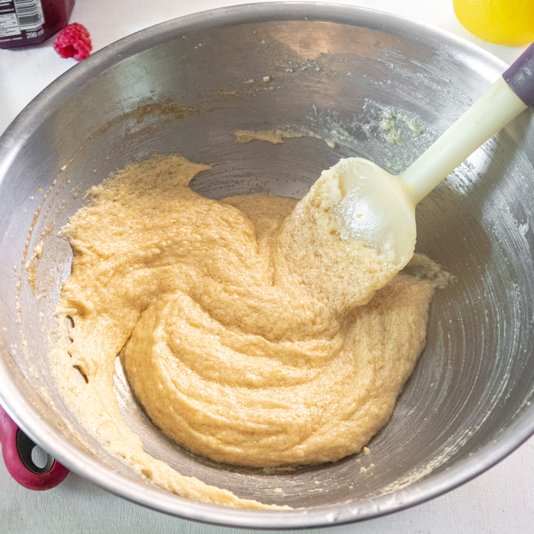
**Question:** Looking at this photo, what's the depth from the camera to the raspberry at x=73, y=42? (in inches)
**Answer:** 16.9

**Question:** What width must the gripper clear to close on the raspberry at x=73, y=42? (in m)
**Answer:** 0.021

